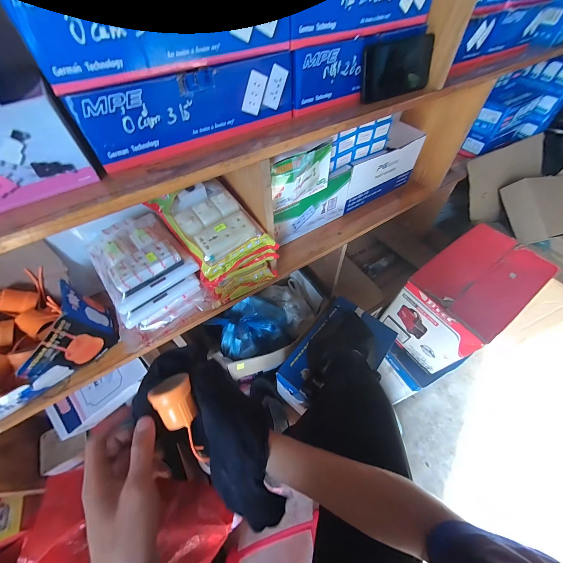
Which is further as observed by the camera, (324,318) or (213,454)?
(324,318)

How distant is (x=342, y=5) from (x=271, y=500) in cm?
67.1

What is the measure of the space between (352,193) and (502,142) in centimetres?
73.1

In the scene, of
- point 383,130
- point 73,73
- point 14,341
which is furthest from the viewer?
point 383,130

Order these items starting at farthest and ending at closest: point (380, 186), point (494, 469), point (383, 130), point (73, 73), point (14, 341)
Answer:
point (494, 469) → point (380, 186) → point (383, 130) → point (14, 341) → point (73, 73)

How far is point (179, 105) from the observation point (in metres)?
0.309

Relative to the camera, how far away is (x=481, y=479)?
3.354 ft

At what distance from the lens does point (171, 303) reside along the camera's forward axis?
0.460 meters

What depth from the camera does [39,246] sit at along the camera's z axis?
43.8 centimetres

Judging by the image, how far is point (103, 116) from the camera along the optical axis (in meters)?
0.278

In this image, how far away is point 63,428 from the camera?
563 mm

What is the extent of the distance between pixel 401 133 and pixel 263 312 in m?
0.685

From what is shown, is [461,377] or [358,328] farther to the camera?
[461,377]

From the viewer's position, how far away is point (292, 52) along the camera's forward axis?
0.347m

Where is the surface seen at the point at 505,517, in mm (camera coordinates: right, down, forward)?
(869, 916, 951)

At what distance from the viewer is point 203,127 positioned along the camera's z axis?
0.344 m

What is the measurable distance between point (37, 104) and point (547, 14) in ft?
3.530

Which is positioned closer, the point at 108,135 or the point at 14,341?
the point at 108,135

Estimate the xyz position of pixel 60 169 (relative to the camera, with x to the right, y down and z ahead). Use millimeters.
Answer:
(-254, -129, 283)

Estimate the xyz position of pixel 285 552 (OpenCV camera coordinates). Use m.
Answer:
(0.014, 0.868, 0.785)

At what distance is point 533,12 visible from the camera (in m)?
0.567

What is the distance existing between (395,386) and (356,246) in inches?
21.93

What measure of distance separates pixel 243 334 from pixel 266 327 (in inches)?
2.84
